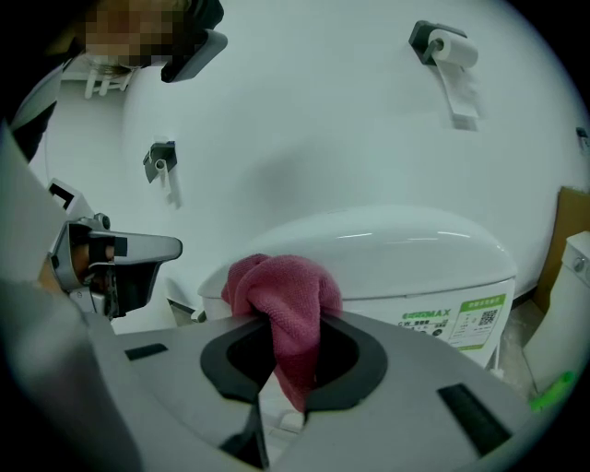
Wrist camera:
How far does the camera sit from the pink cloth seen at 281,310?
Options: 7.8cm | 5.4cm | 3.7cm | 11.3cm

7.8cm

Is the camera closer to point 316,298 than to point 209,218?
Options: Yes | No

Yes

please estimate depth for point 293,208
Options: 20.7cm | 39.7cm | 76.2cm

39.7cm

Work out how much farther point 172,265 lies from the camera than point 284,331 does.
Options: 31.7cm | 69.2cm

69.2cm

